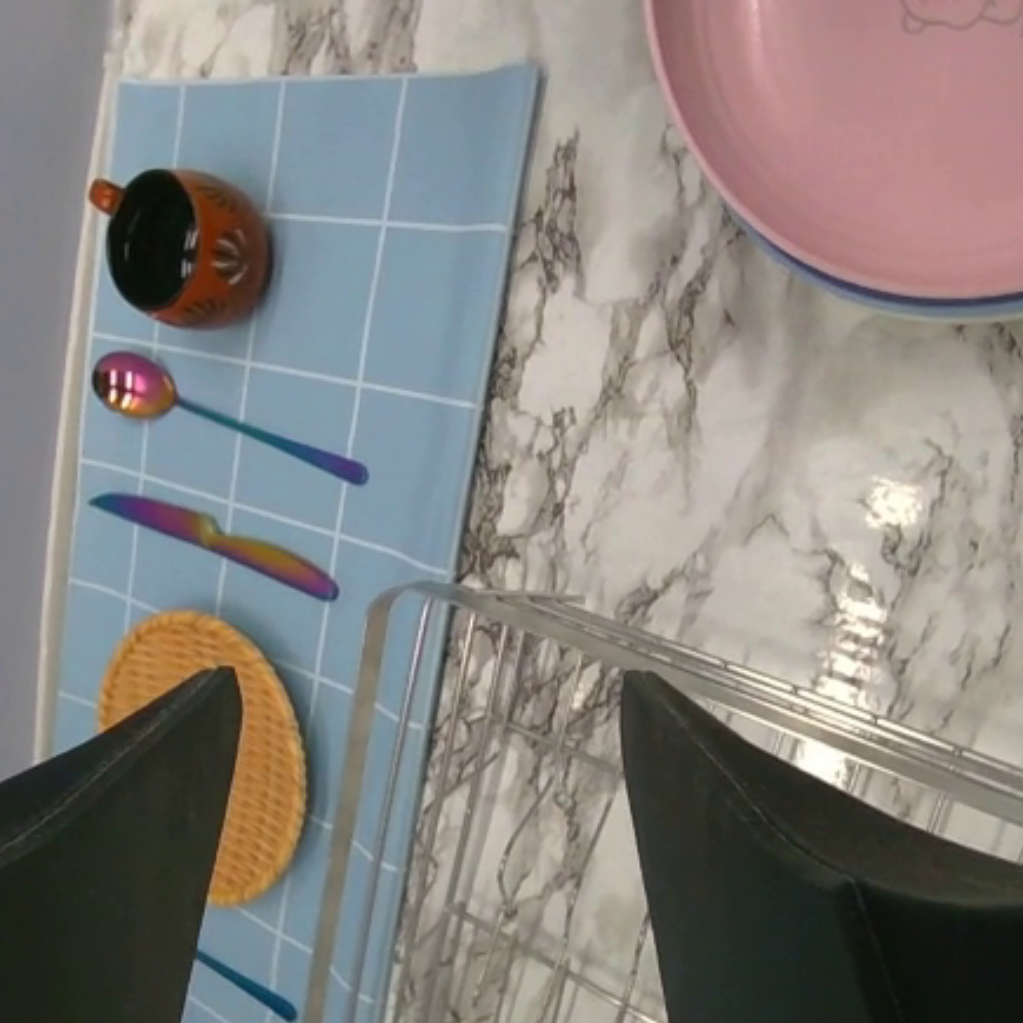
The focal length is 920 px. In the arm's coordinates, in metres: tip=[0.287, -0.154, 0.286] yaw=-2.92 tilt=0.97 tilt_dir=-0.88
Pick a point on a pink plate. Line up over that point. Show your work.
Pink plate: pixel (923, 146)
Going straight down, the gripper lands at: (818, 595)
Offset right in the image ≈ 0.039 m
Offset up in the image ≈ 0.163 m
Image right, in the arm's axes = (cos(yaw), sin(yaw)) = (cos(-2.92), sin(-2.92)) = (-0.976, -0.220)
Image up, in the arm's axes = (-sin(yaw), cos(yaw)) = (0.220, -0.976)
Move = offset right × image right + offset up × image up = 0.039 × (-0.976, -0.220) + 0.163 × (0.220, -0.976) = (-0.002, -0.168) m
New position = tip + move = (0.287, -0.154) + (-0.002, -0.168) = (0.285, -0.322) m
Length of the move = √((-0.002)² + (-0.168)²) = 0.168 m
Already lined up (within 0.02 m)? 0.168 ≥ 0.02, so no
